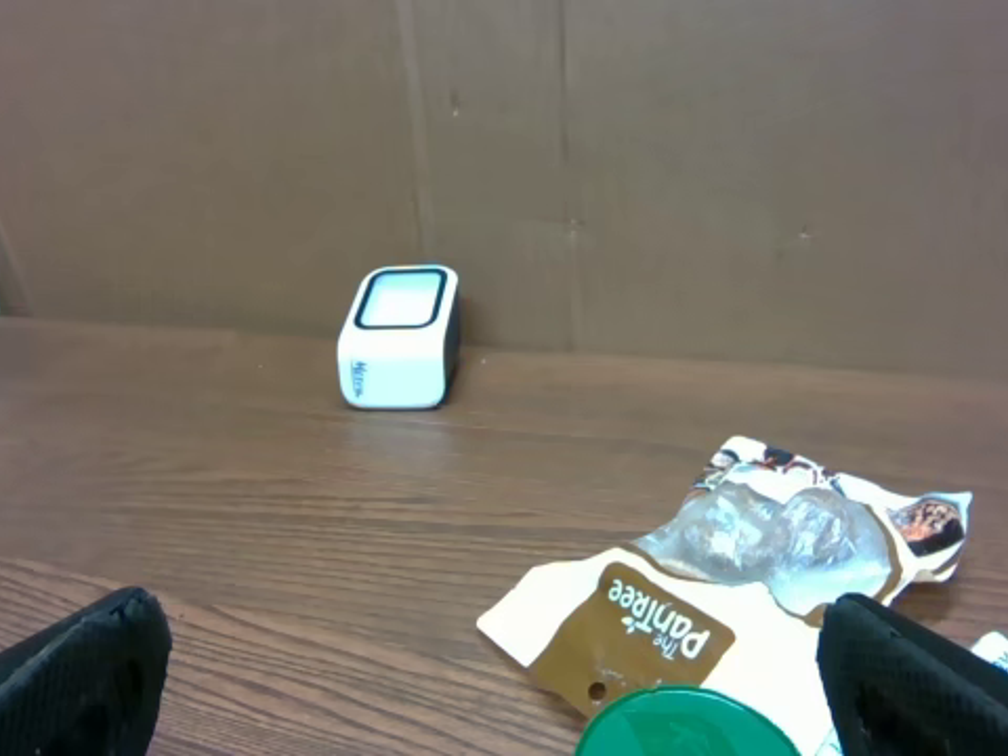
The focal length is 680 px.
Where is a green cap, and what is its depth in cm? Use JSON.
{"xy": [675, 721], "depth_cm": 19.1}
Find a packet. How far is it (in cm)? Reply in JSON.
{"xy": [683, 610], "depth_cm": 29.3}
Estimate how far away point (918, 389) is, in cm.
52.9
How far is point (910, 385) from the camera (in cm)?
53.3
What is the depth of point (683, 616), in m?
0.290
